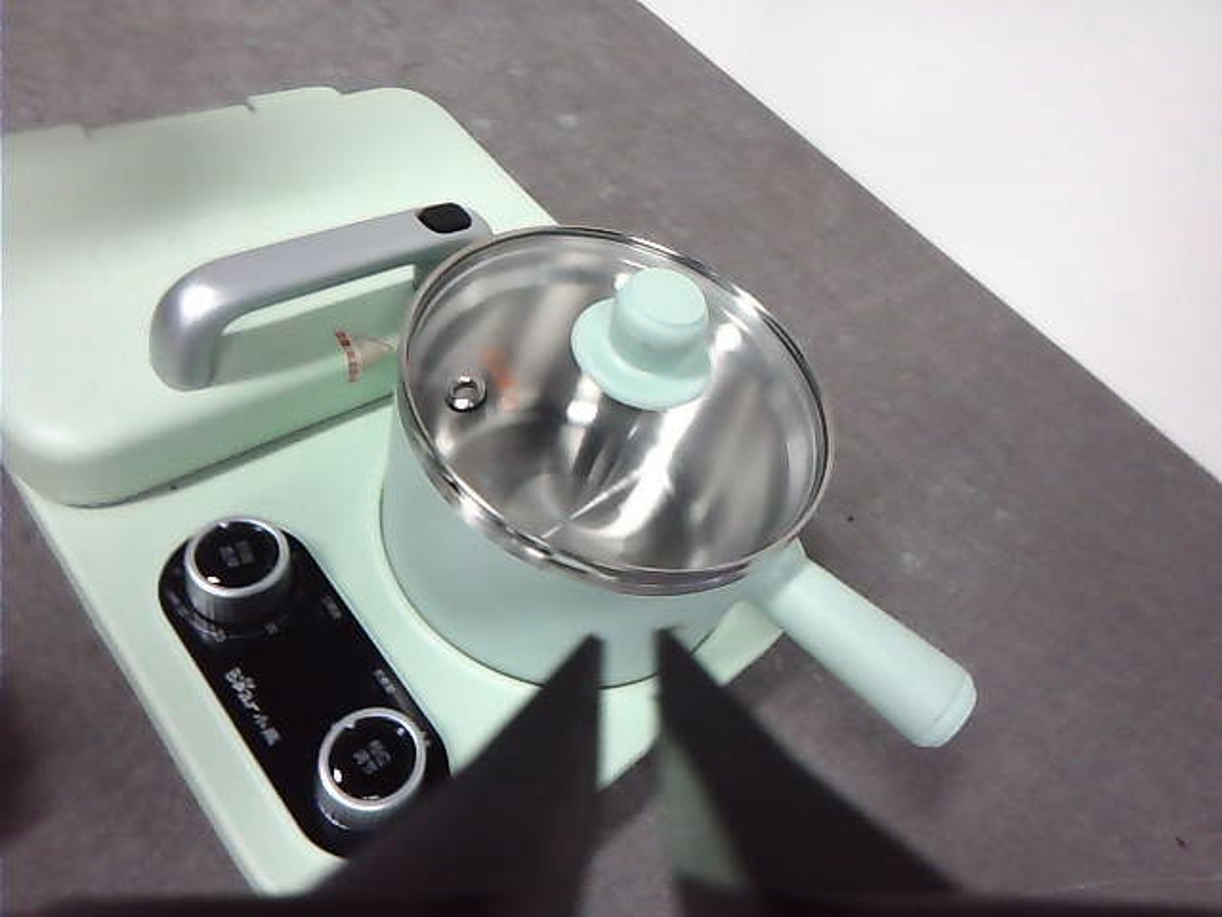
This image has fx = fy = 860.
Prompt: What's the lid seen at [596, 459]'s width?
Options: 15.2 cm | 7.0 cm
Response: 15.2 cm

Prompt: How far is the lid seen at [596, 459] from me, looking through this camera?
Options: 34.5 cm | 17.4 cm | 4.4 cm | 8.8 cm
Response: 34.5 cm

